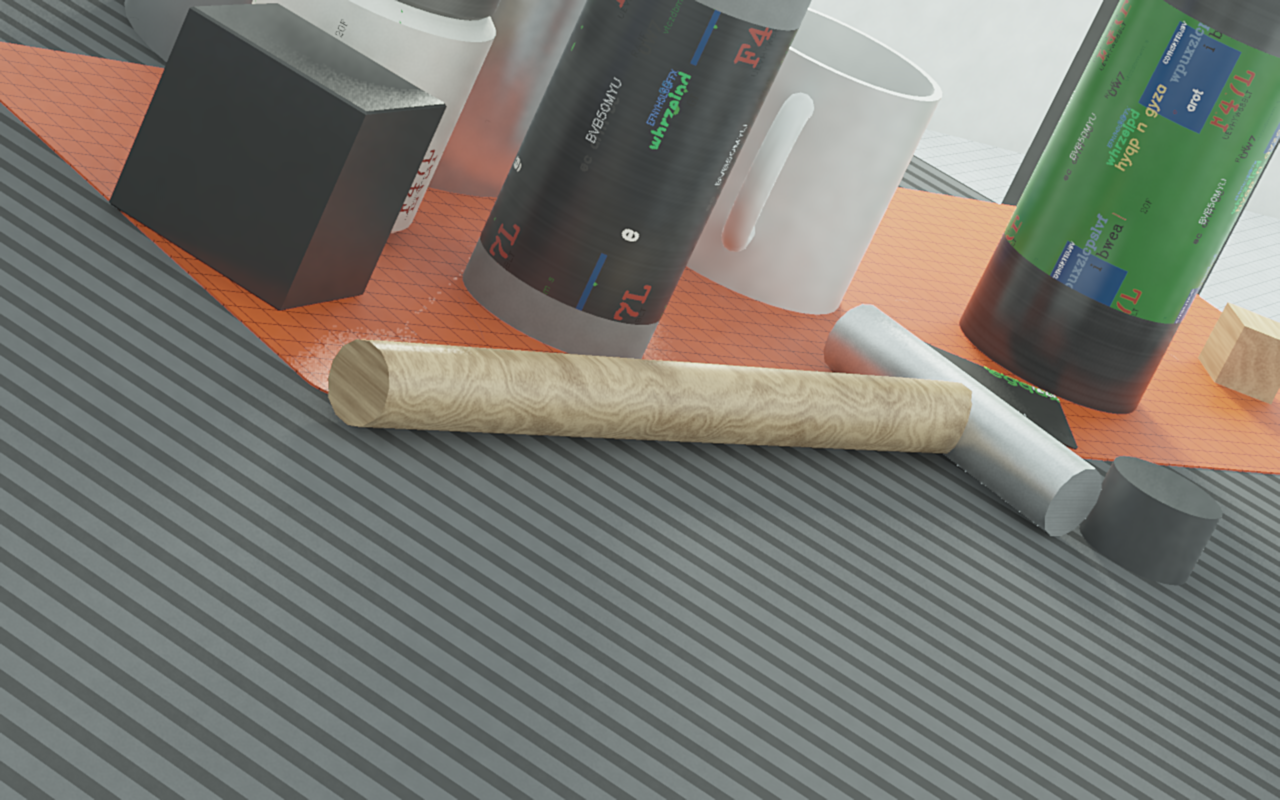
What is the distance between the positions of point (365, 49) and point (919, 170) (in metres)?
0.504

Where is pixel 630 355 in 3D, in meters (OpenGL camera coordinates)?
(-0.003, 0.014, -1.204)

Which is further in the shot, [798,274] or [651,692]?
[798,274]

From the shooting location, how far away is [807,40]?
1.385m

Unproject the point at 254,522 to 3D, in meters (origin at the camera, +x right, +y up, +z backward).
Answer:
(-0.100, -0.032, -0.961)

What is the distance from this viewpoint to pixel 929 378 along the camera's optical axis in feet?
4.135

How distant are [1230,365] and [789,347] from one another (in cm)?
28.0

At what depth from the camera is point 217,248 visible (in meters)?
1.115

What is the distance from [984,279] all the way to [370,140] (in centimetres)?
37.8

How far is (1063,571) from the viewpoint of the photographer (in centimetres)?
120.9

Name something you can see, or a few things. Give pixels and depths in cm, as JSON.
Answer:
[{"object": "mug", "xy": [817, 169], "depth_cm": 131.8}, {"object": "cylinder", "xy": [1151, 520], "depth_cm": 123.4}]

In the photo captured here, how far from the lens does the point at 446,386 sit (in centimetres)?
105.4

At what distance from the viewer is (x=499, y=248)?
1.192 meters

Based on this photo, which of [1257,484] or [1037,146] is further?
[1037,146]

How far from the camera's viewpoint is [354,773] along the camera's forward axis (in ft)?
2.805

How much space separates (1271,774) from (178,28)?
0.457 metres

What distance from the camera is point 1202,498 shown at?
1.256m

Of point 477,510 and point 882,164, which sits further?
point 882,164
